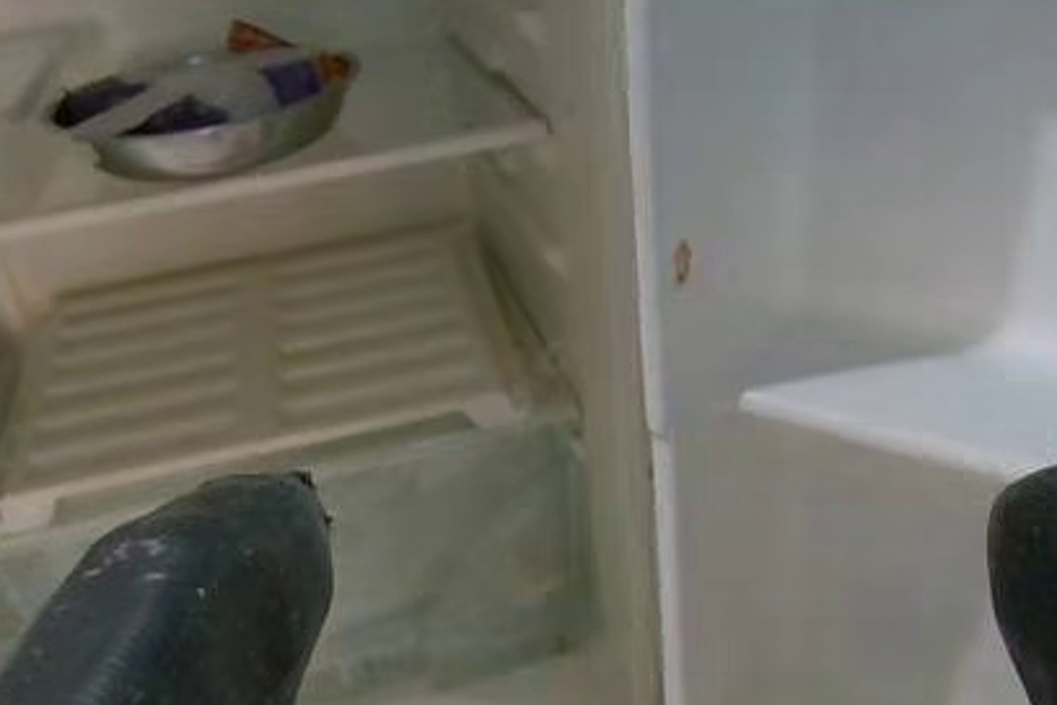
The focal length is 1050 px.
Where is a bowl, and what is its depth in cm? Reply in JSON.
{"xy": [208, 151], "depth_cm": 54.0}
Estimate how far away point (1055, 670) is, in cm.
9.0
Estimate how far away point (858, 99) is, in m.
0.39
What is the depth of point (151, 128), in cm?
54.7
